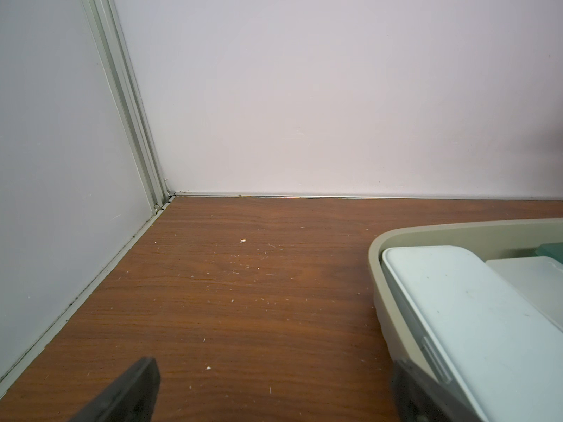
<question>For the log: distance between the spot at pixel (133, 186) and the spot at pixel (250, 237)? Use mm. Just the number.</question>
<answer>251</answer>
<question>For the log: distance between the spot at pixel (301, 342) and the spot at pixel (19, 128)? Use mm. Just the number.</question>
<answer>376</answer>
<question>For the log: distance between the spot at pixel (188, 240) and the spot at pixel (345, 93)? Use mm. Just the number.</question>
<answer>351</answer>
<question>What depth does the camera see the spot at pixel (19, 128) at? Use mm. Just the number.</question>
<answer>260</answer>
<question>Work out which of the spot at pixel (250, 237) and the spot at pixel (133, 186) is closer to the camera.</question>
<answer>spot at pixel (250, 237)</answer>
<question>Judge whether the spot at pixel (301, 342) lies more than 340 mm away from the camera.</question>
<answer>no</answer>
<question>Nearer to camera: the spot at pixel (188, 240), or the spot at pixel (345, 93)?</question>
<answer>spot at pixel (188, 240)</answer>
